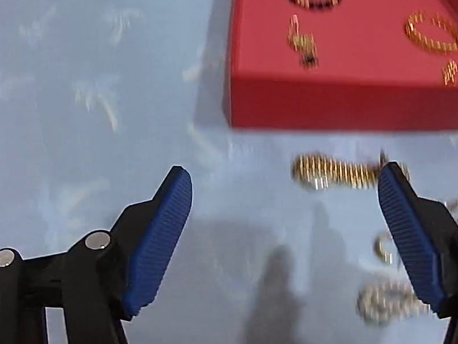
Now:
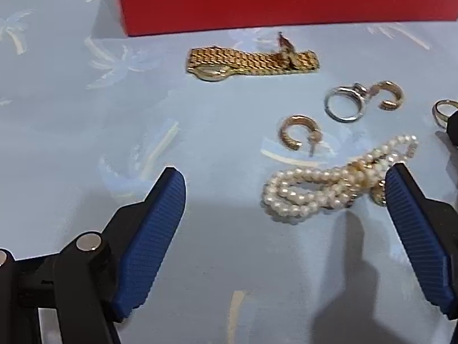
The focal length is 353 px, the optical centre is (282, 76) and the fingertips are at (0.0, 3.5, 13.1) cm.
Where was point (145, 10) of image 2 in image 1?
[252, 109]
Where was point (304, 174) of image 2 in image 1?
[394, 287]
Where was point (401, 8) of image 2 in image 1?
out of view
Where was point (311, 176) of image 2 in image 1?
[397, 287]
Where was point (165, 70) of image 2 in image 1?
[270, 172]
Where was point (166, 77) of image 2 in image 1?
[272, 180]
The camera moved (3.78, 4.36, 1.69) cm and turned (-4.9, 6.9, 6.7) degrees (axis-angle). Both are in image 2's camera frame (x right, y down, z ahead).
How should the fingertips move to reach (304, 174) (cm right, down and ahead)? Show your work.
Same point in image 1: (394, 287)
Lens distortion: too large to triangulate
Depth ~ 14.0 cm
Right of the camera = (x - centre x) * depth / focal length = (304 - 282) * 14.0 / 353 = 0.9 cm
Down from the camera = (y - centre y) * depth / focal length = (174 - 76) * 14.0 / 353 = 3.9 cm
Offset = (right, down, depth) - fingertips = (0.9, 3.9, 14.0) - (0.0, 3.5, 13.1) = (0.9, 0.4, 0.9) cm
Between the fingers? maybe
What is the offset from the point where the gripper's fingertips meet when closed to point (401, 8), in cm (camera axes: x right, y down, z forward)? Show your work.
Same point in image 1: out of view, so can't triangulate
Depth ~ 22.8 cm
Right of the camera ~ 8.1 cm
Down from the camera ~ -4.6 cm
Offset = (right, down, depth) - fingertips = (8.1, -4.6, 22.8) - (0.0, 3.5, 13.1) = (8.1, -8.1, 9.7) cm
Between the fingers? no
